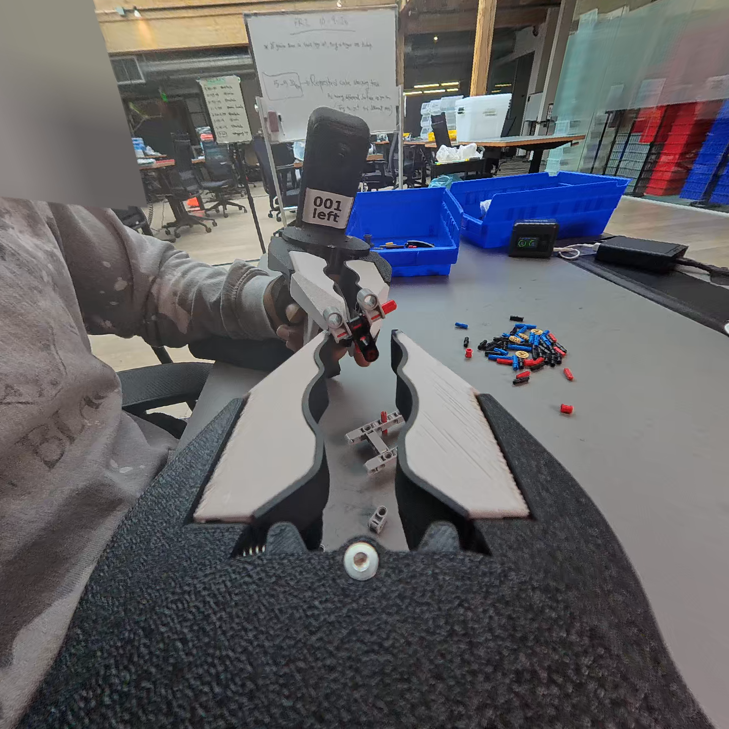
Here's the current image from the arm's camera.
[request] How far is the surface at 425,261 from where the picture was taken (inches)? Just the number.
[reply] 20.2
[request] What's the 3D distance the surface at 592,65 to the surface at 425,261 (inches)? Just the number.
[reply] 244.1
[request] How far from the camera would you say the surface at 592,65 is (inches)? Just the number.
[reply] 165.6
[request] Taking the surface at 666,505 as the closer one, how much farther is the surface at 220,103 (inches)? Just the number.
[reply] 66.9
[request] Is the distance from the camera to the surface at 596,402 greater than the distance to the surface at 247,506?
[reply] Yes
[request] What depth does the camera see the surface at 698,189 at (inches)? Just the number.
[reply] 138.1
[request] Compute the norm of the vector from the surface at 666,505 to the surface at 596,402. [inches] Just the number.
[reply] 3.8
